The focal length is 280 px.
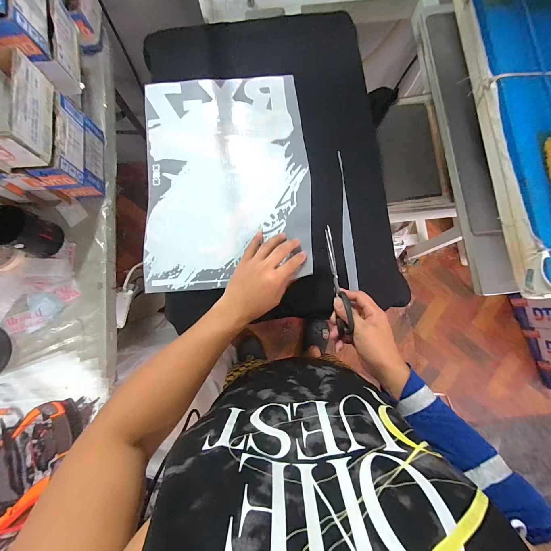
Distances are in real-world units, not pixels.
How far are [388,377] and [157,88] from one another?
2.139ft

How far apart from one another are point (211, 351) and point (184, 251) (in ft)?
0.639

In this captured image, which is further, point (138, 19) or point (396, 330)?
point (396, 330)

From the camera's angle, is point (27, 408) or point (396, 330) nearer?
point (27, 408)

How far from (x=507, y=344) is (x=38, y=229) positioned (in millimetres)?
1940

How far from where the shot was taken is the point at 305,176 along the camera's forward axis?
516 mm

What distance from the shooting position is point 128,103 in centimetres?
95.7

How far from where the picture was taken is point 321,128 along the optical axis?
52.9 cm

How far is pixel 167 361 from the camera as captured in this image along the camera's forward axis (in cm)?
36.0

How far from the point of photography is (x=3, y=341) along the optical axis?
2.009 ft

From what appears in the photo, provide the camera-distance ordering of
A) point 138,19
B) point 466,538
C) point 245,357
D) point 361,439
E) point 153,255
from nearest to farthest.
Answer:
point 466,538
point 361,439
point 153,255
point 138,19
point 245,357

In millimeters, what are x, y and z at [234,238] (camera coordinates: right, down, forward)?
(-73, -66, 500)

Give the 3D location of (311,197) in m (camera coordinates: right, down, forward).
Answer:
(0.066, -0.142, 0.510)

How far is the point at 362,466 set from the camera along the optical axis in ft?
0.756

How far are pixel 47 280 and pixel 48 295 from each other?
0.118 ft

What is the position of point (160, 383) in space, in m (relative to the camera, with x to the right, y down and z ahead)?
(-0.142, 0.133, 0.342)

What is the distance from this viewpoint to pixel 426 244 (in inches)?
48.59

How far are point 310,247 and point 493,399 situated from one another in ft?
4.893

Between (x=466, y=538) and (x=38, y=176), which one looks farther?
(x=38, y=176)

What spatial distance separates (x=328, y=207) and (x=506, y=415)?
1.573m

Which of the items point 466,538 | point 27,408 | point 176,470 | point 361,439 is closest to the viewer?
point 466,538

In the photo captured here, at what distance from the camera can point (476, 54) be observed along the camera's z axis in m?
0.439

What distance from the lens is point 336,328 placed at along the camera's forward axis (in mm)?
453
